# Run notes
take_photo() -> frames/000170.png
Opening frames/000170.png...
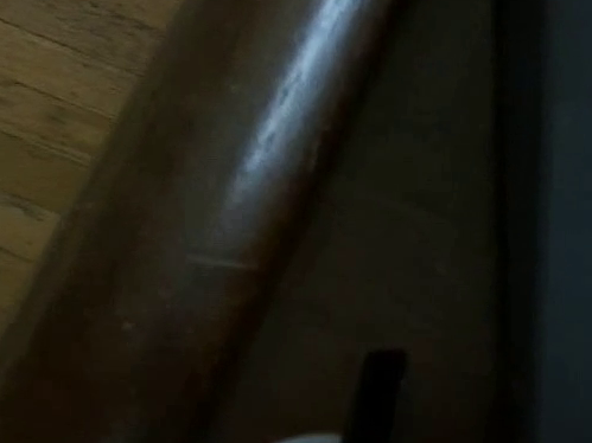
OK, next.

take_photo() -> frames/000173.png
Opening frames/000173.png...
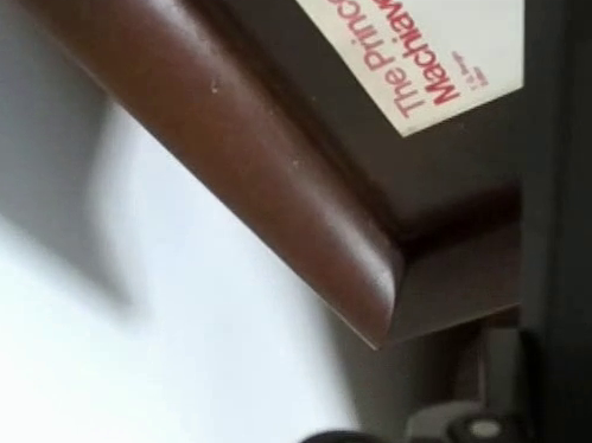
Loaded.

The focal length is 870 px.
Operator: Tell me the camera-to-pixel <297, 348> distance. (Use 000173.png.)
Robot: Depth: 52.2 cm.
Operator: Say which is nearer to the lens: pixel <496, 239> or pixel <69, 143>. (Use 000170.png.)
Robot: Pixel <496, 239> is closest.
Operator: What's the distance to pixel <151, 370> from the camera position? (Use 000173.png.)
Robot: About 44.3 cm from the camera.
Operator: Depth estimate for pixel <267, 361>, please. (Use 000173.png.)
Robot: That's 50.2 cm.
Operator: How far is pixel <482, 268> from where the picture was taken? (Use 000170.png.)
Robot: About 18.2 cm.
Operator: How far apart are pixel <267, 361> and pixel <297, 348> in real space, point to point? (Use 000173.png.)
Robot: Estimated: 2.6 cm.
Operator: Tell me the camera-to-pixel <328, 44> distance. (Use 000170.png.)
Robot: Depth: 18.3 cm.
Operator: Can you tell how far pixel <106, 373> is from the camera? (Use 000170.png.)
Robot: Around 16.2 cm.
